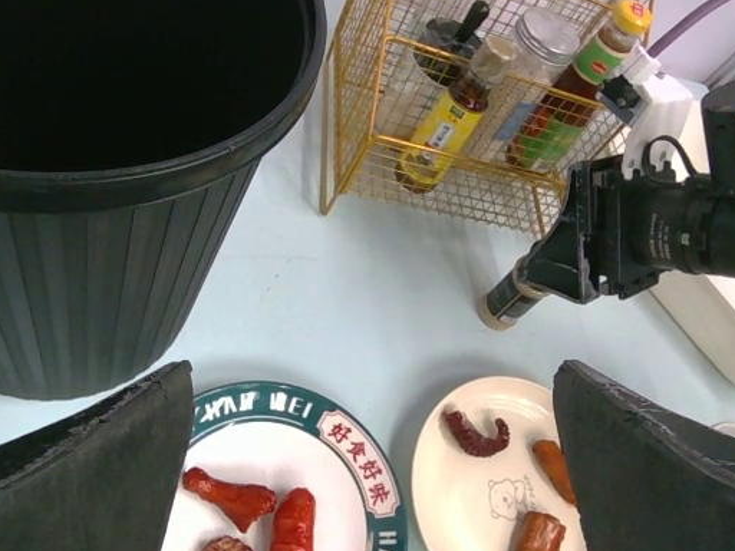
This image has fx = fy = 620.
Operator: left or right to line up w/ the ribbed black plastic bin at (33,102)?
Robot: left
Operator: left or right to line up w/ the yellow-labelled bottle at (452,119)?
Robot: right
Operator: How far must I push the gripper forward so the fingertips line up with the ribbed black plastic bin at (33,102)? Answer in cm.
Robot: 27.3
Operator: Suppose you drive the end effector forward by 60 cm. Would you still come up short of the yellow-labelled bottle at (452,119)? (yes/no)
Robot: no
